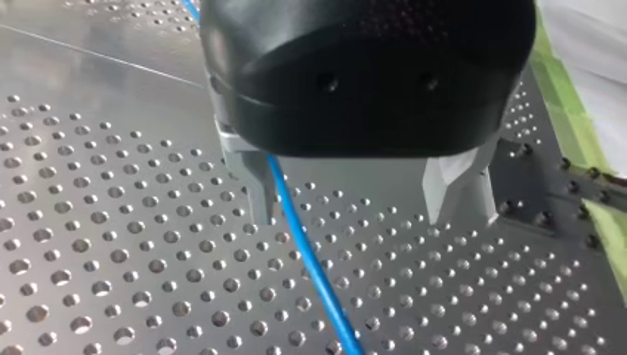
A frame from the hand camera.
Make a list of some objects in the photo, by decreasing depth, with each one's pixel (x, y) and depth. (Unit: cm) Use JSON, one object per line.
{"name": "white sheet", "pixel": [589, 37], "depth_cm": 65.8}
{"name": "green tape", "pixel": [575, 133], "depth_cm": 45.1}

